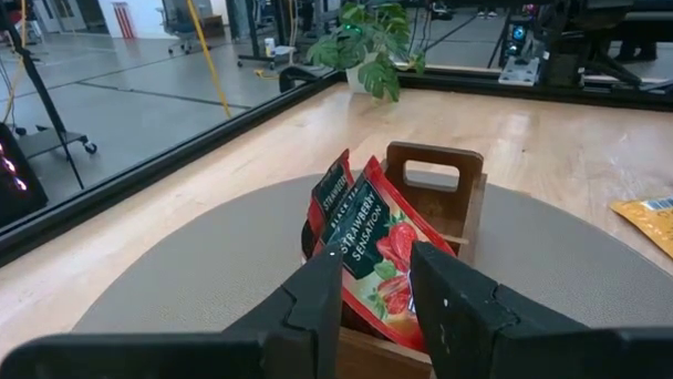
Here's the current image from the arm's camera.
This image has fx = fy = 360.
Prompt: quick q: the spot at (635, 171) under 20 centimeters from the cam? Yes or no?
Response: No

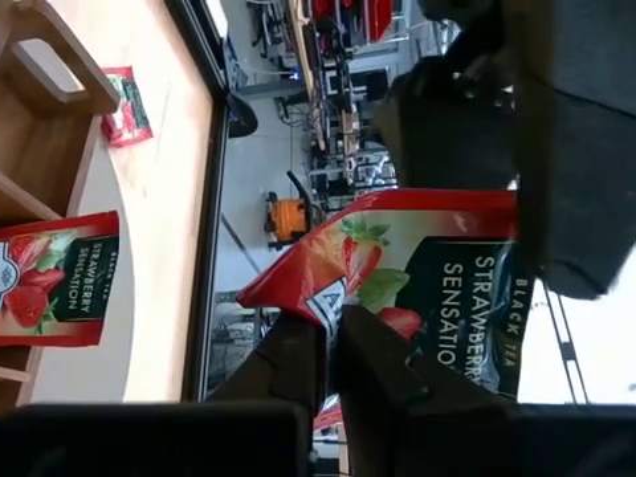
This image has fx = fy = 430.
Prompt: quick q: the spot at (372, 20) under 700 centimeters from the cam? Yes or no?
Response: Yes

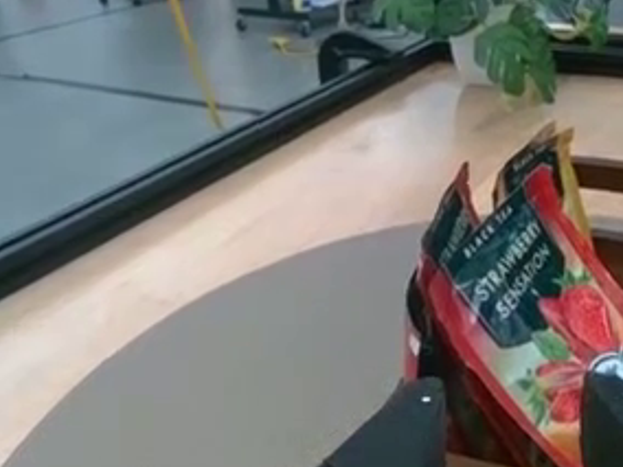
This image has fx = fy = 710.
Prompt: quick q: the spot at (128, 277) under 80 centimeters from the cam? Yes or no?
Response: Yes

